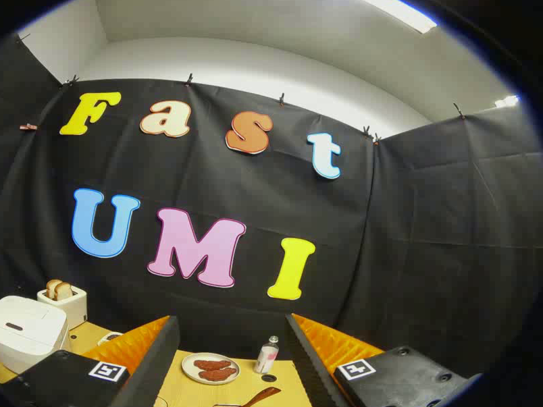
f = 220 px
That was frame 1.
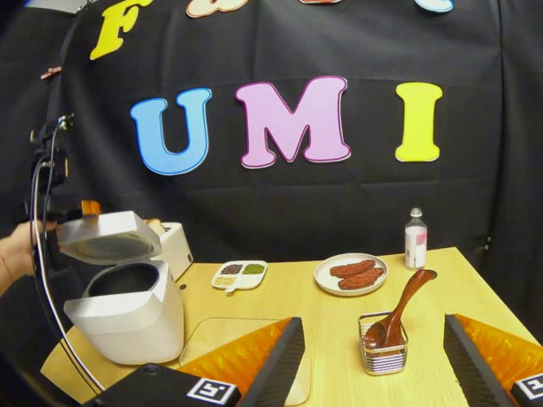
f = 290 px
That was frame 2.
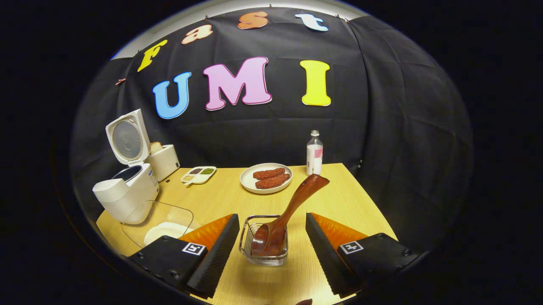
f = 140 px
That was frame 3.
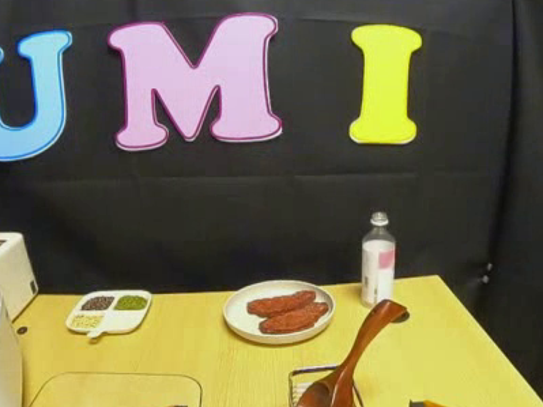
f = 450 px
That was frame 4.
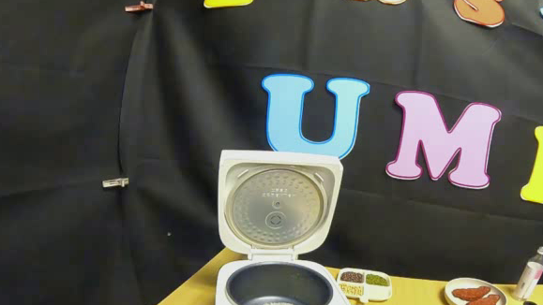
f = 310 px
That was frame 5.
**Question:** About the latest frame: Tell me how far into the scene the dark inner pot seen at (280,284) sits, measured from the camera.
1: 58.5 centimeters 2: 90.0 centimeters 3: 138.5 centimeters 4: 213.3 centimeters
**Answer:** 1: 58.5 centimeters

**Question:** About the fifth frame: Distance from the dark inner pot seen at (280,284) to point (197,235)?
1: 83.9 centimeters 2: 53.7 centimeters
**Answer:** 2: 53.7 centimeters

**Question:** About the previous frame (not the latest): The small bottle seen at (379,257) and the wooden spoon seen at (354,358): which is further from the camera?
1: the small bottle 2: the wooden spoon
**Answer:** 1: the small bottle

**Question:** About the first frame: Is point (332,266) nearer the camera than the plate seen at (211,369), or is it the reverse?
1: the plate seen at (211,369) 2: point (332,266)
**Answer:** 1: the plate seen at (211,369)

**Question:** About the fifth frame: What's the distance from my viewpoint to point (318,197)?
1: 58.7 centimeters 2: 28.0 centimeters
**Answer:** 1: 58.7 centimeters

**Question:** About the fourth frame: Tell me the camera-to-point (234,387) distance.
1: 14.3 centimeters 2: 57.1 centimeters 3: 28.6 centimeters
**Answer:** 2: 57.1 centimeters

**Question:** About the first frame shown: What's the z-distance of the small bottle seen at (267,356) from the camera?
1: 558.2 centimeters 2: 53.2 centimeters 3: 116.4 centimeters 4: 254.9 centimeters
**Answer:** 2: 53.2 centimeters

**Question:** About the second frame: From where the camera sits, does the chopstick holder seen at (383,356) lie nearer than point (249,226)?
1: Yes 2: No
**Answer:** 1: Yes

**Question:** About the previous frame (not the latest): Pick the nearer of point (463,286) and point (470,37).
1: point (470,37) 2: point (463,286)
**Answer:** 1: point (470,37)

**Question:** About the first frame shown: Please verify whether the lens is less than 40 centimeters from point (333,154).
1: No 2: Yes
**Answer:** 1: No

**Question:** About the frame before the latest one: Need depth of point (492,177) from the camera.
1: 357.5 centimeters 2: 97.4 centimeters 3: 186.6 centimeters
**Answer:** 2: 97.4 centimeters

